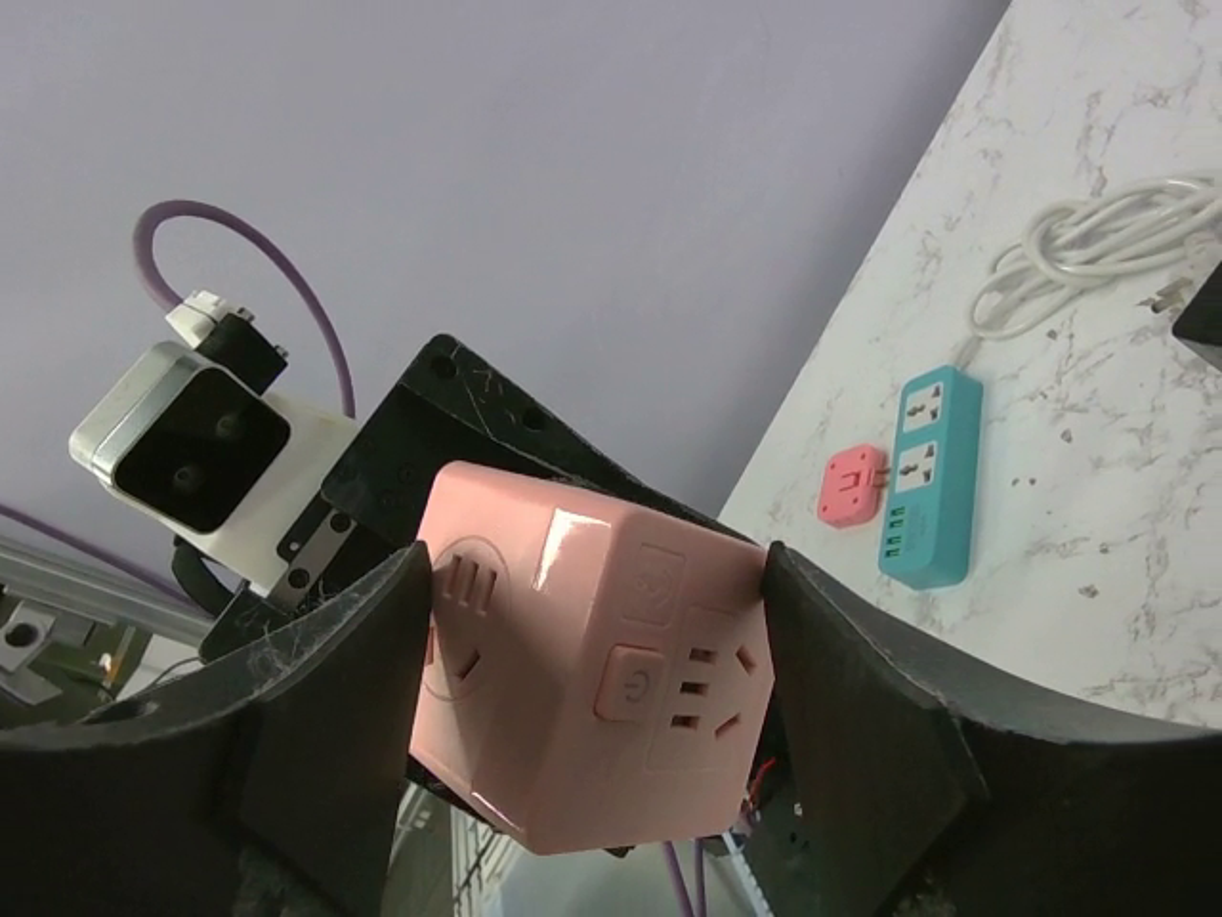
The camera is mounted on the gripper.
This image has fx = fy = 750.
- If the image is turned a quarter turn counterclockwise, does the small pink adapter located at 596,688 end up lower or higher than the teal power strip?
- lower
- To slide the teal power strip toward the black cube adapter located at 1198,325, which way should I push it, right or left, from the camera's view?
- right
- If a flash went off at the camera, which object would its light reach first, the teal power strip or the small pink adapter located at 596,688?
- the small pink adapter
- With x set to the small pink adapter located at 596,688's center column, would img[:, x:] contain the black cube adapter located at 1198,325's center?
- yes
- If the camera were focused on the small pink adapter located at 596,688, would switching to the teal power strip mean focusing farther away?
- yes
